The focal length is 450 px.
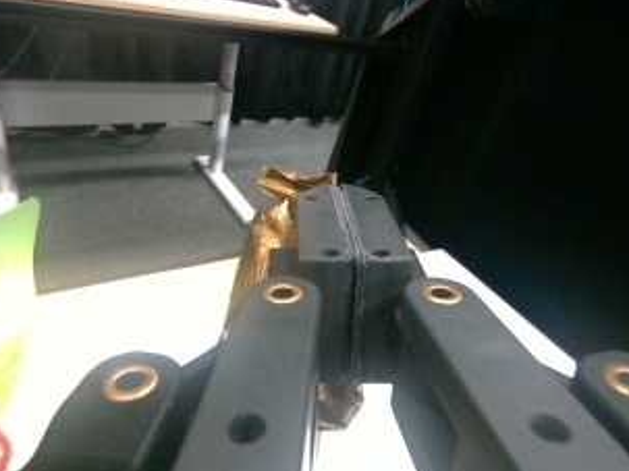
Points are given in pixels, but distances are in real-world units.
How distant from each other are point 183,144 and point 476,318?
2182mm

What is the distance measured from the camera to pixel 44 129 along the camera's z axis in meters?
1.866

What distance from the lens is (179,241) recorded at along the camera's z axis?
60.17 inches

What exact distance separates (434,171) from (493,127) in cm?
21.8

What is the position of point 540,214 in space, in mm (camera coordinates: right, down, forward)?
(515, -47, 1031)

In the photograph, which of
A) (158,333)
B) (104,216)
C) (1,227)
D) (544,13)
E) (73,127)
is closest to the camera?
(1,227)

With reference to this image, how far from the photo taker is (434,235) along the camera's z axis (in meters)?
1.309

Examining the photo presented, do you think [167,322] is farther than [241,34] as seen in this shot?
No

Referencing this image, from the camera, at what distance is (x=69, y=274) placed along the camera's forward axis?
4.191 feet

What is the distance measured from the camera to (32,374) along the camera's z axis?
1.069ft

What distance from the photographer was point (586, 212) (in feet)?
3.113

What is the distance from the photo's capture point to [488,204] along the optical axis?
3.756 ft

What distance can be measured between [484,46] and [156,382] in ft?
4.076

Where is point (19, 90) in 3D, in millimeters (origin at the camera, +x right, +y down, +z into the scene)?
(-911, -450, 1369)

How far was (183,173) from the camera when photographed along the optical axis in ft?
6.234

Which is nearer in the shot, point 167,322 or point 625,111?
point 167,322

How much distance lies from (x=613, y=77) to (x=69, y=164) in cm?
175.7

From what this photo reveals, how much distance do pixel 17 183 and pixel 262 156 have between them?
1.025 m

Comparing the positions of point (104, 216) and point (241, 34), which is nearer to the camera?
point (241, 34)

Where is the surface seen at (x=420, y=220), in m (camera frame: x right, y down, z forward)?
(0.316, -0.044, 1.354)

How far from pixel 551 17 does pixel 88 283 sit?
133.8cm

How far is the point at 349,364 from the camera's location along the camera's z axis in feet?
0.300

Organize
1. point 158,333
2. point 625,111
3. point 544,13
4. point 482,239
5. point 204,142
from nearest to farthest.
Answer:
point 158,333
point 625,111
point 544,13
point 482,239
point 204,142
